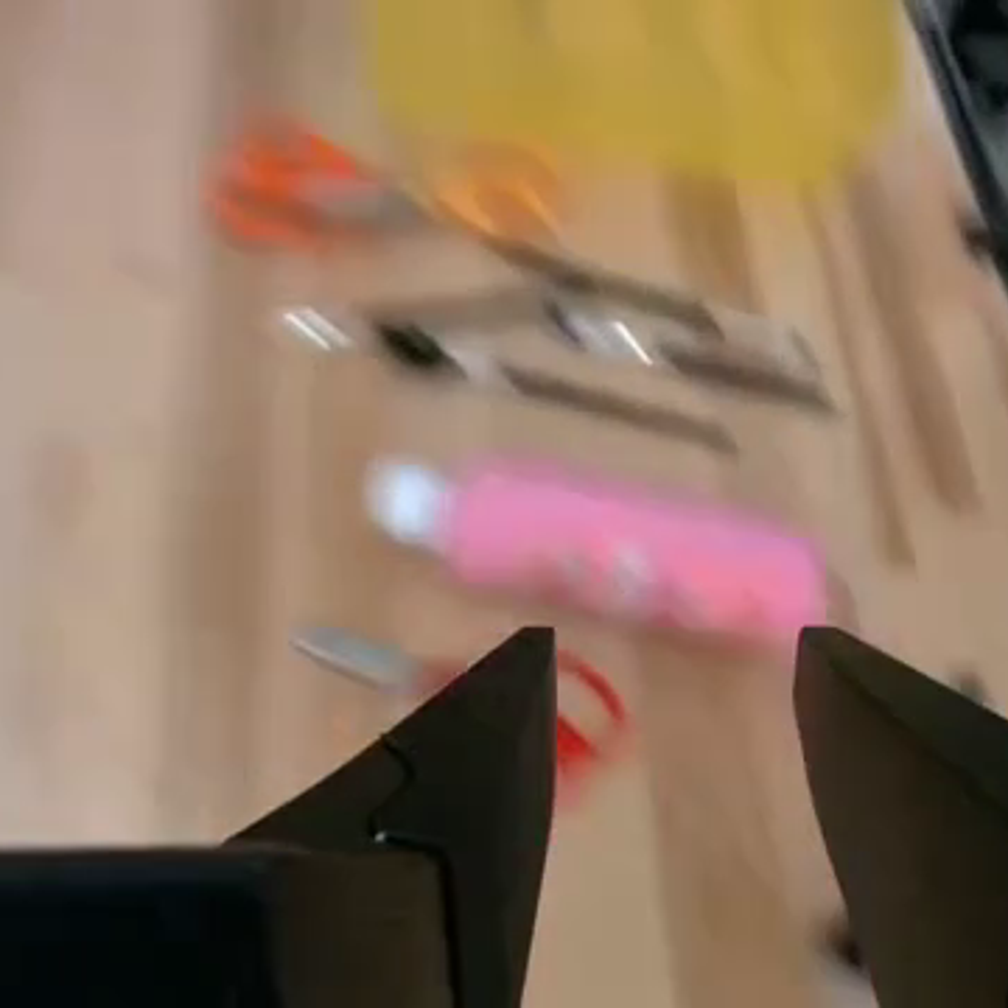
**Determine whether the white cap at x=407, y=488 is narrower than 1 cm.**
No.

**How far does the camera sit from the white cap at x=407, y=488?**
The depth is 32.7 cm.

